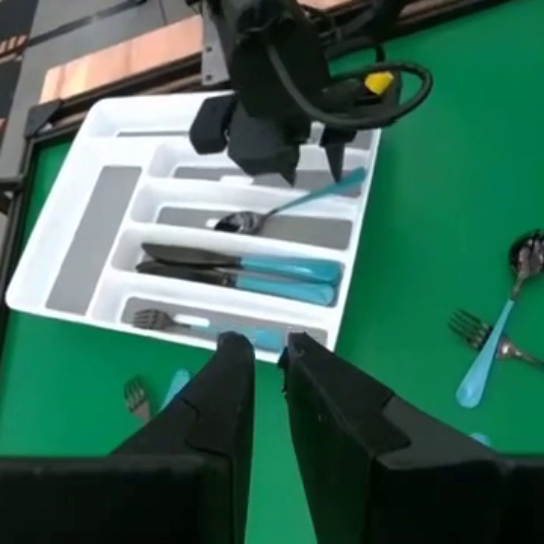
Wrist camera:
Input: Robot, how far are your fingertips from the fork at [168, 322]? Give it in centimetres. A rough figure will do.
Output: 40 centimeters
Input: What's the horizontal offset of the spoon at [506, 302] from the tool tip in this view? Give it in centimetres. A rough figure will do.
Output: Right by 23 centimeters
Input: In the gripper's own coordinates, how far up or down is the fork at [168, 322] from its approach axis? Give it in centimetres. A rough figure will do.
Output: Down by 16 centimeters
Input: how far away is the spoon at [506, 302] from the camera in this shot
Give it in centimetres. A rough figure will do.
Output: 41 centimeters
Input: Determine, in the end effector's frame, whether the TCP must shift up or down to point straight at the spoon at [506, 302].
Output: Down
